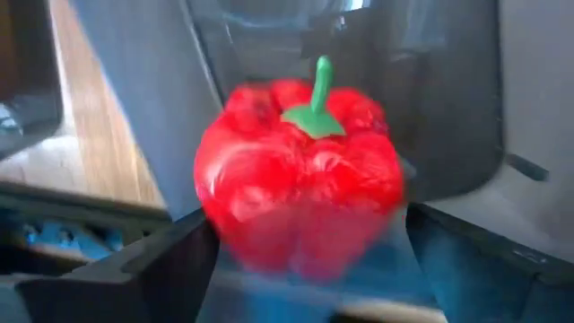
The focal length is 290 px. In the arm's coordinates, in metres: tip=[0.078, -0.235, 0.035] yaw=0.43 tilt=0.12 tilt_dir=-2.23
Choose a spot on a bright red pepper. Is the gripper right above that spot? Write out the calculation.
Bright red pepper: pixel (300, 183)
Spot straight below the gripper: (316, 215)
Error right in the picture ≈ -0.005 m
Error up in the picture ≈ 0.023 m
Picture right, in the arm's axes = (cos(yaw), sin(yaw)) = (cos(0.43), sin(0.43)) = (0.909, 0.417)
Picture up, in the arm's axes = (-sin(yaw), cos(yaw)) = (-0.417, 0.909)
Move = error right · picture right + error up · picture up = -0.005 · (0.909, 0.417) + 0.023 · (-0.417, 0.909) = (-0.014, 0.019) m
New position = tip + move = (0.078, -0.235) + (-0.014, 0.019) = (0.064, -0.216) m
Distance to move = √((-0.014)² + 0.019²) = 0.024 m
Lined up (within 0.02 m)? 0.024 ≥ 0.02, so no
